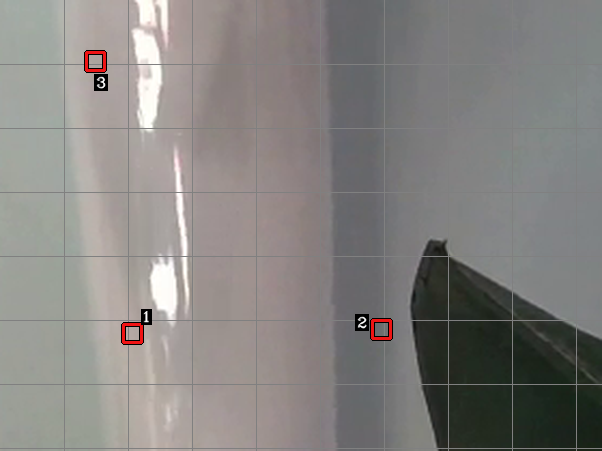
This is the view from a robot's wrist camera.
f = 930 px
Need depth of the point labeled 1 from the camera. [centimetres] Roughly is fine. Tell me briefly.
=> It's roughly 22cm from the lens.
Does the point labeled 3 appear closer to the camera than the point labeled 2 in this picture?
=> yes
